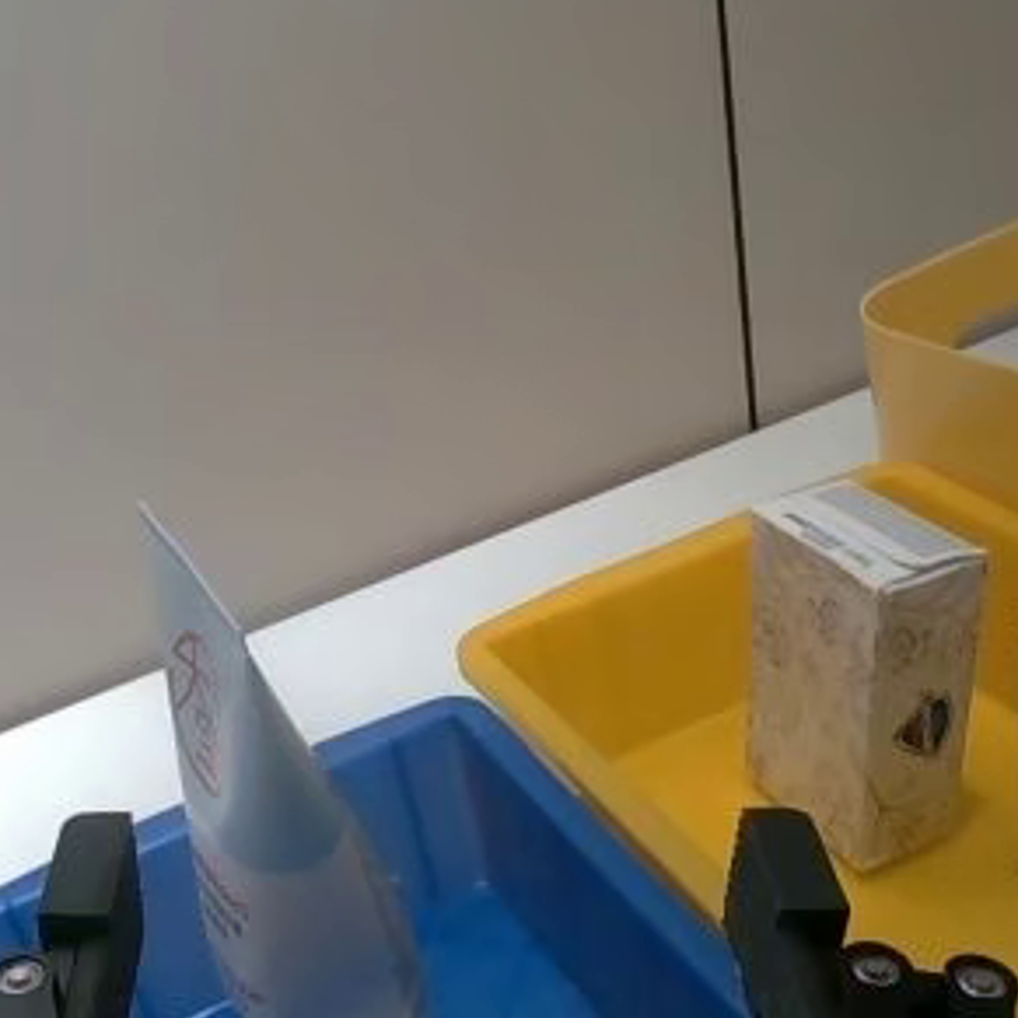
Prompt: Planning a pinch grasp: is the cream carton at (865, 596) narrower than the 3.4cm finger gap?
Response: no

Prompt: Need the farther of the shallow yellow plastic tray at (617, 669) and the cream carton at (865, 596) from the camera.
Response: the shallow yellow plastic tray

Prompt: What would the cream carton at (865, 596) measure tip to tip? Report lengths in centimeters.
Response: 11.0cm

